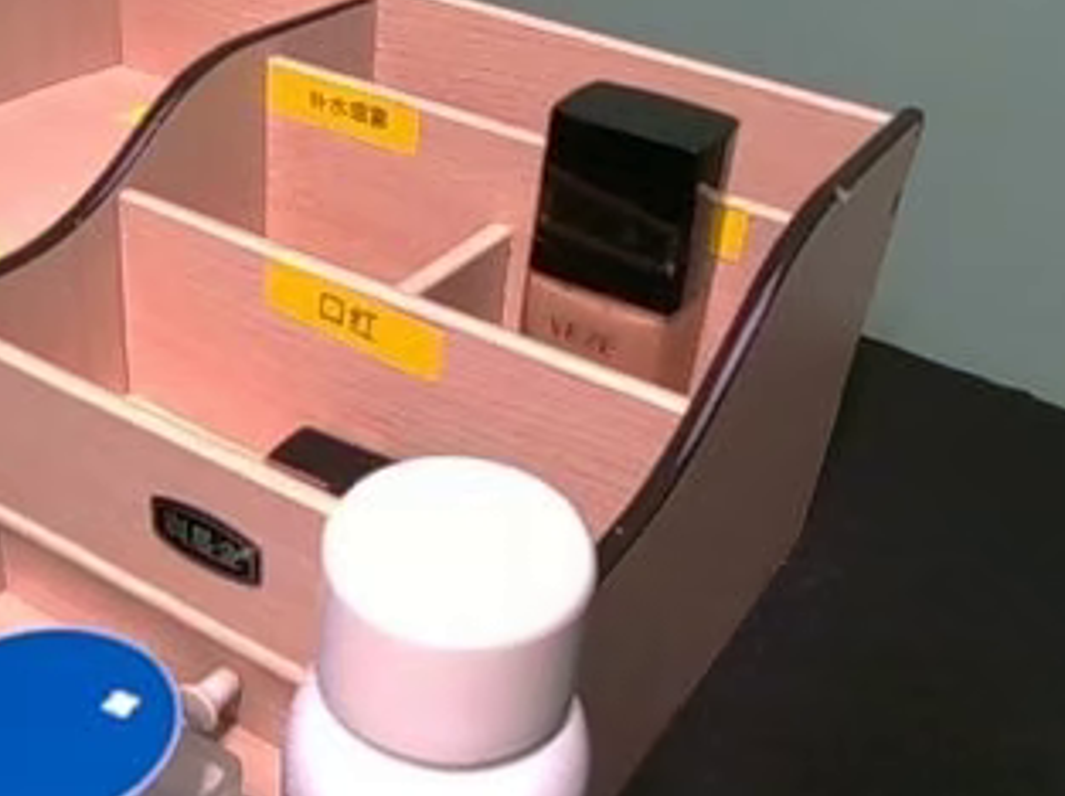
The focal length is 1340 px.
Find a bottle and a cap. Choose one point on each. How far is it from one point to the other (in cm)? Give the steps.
Bottle: at (437, 760), depth: about 17.3 cm
Cap: at (457, 559), depth: about 17.1 cm
Offset in the image plane: about 2.6 cm
Depth offset = 17.3 - 17.1 = 0.2 cm
Distance = sqrt(offset in the image plane^2 + depth offset^2) = sqrt(2.6^2 + 0.2^2) = 2.6 cm
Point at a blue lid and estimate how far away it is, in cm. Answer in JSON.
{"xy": [35, 729], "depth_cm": 25.6}
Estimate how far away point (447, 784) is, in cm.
17.4
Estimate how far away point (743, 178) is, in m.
0.365
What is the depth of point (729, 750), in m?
0.341
